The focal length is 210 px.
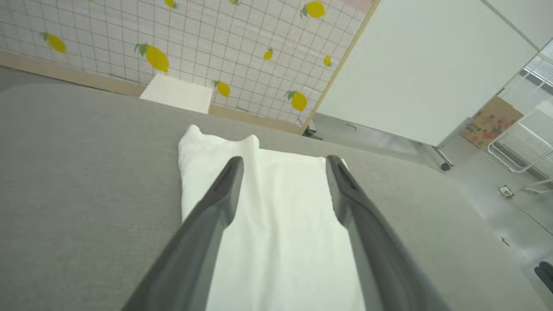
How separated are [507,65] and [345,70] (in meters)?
0.967

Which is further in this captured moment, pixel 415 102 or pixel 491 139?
pixel 491 139

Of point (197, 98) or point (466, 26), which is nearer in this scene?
point (197, 98)

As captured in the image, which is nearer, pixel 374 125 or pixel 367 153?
pixel 367 153

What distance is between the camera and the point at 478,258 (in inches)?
15.84

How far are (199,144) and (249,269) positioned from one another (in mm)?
196

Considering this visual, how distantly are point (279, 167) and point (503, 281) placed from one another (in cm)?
49.5

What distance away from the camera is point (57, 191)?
231 mm

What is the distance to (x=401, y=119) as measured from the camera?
133.2 centimetres

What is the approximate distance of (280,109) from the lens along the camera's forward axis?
1001mm

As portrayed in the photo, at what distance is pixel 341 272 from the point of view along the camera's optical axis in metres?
0.277

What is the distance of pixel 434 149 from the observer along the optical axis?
5.161ft

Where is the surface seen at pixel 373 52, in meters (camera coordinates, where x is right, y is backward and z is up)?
(0.475, -1.016, 0.455)

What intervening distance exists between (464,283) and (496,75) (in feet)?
4.659

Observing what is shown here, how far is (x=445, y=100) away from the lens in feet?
4.140

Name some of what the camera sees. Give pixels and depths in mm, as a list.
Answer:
- white cloth [277, 225]: 291 mm
- lemon-print tiled wall [173, 42]: 760 mm

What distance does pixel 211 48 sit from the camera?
30.93 inches

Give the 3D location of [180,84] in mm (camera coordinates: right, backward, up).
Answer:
(-373, -844, 248)
